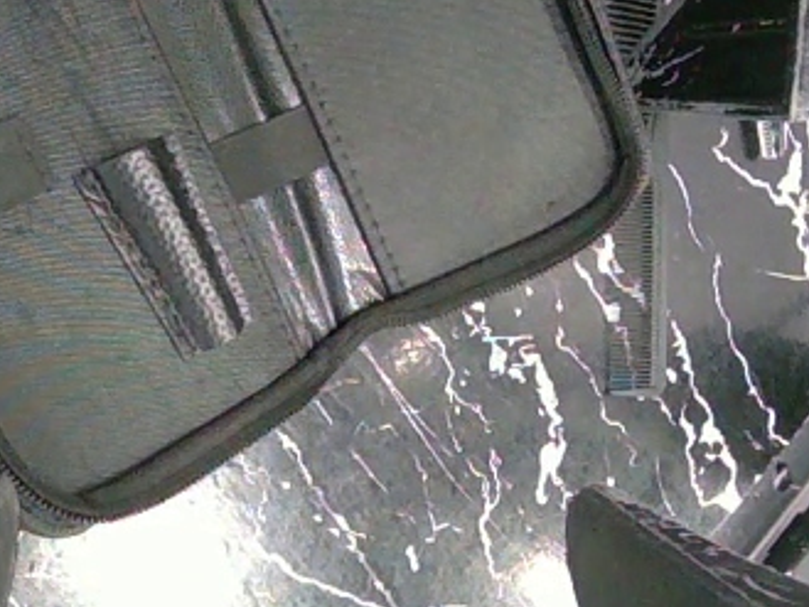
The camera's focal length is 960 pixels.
Q: If the end effector travels 20 cm straight along where it's pointed, does it stop short of the black case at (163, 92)? Write 1 for yes and 0 for no.
A: 0
Q: Right or left: which way to slide the gripper toward the black case?
A: left
